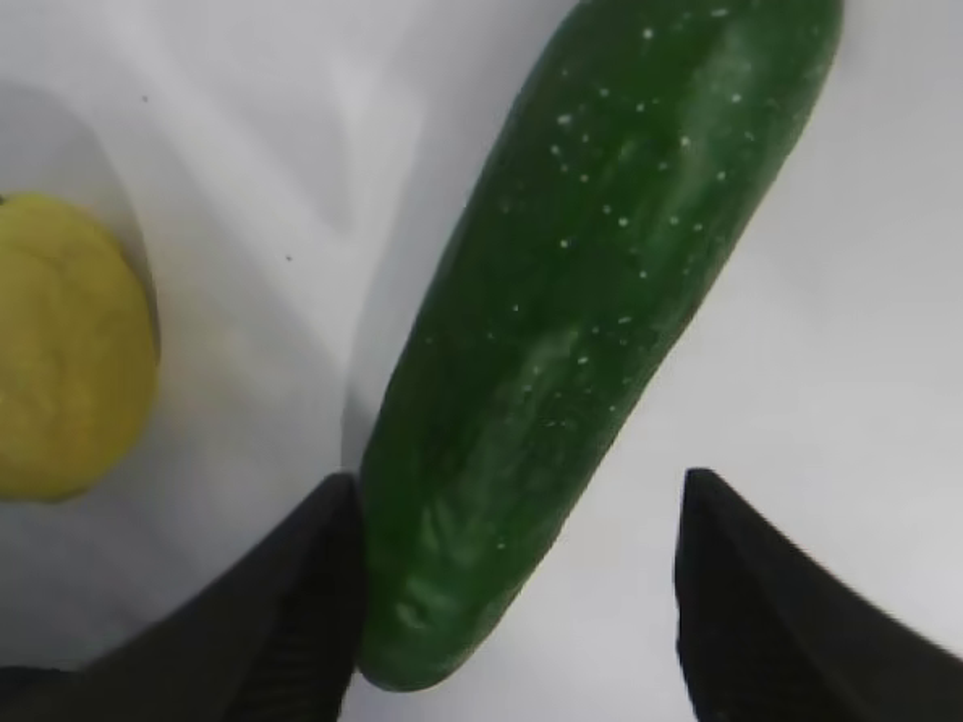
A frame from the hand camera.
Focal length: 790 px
Looking at the image, is the cucumber at pixel (583, 308) situated on the gripper's left or right?
Options: right | left
Answer: right
What advance is still needed to bring the fingertips level with the cucumber at pixel (583, 308)?
Options: 0.042 m | 0.090 m | 0.019 m | 0.194 m
Answer: 0.019 m
